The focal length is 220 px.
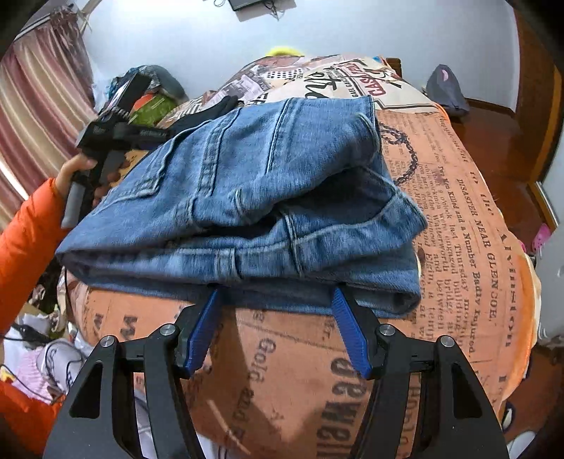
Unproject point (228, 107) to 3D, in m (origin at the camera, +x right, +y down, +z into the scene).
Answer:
(-0.113, -0.302, 0.450)

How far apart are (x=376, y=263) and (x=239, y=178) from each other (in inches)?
3.34

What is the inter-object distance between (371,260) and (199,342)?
0.089 m

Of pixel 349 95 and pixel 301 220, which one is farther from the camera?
pixel 349 95

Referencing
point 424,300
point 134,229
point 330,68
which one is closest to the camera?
point 134,229

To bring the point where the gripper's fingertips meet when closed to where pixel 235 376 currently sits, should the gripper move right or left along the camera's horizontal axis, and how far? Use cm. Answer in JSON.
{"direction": "left", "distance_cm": 2.2}

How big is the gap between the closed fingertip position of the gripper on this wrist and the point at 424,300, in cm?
11.3

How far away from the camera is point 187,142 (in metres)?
0.131

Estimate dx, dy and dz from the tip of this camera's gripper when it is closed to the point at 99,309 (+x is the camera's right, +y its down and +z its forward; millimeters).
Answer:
(-149, 26, 2)

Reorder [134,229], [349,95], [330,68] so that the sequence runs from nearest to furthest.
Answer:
[134,229]
[349,95]
[330,68]

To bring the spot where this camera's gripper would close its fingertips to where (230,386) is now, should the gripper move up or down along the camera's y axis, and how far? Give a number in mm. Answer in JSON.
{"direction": "down", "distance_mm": 44}

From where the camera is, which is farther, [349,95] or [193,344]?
[349,95]

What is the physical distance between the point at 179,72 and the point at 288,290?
2.018m

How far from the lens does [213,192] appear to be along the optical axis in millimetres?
111

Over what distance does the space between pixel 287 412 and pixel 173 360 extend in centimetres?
7.0

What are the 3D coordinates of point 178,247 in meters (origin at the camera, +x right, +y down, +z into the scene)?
(-0.052, 0.007, 0.110)

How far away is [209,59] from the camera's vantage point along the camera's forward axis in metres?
1.245

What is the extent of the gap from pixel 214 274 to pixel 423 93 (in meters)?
1.910

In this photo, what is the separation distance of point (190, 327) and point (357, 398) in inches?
3.80

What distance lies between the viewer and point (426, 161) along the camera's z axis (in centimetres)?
23.0

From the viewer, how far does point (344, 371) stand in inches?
3.88

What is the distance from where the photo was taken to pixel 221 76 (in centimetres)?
138.1

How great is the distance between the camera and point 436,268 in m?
0.145

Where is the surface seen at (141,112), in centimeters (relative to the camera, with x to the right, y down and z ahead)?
(-103.4, -94.2, 125.4)

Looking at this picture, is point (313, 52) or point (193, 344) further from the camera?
point (313, 52)

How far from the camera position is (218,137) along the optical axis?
12.4 cm

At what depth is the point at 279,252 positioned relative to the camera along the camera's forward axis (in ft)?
0.323
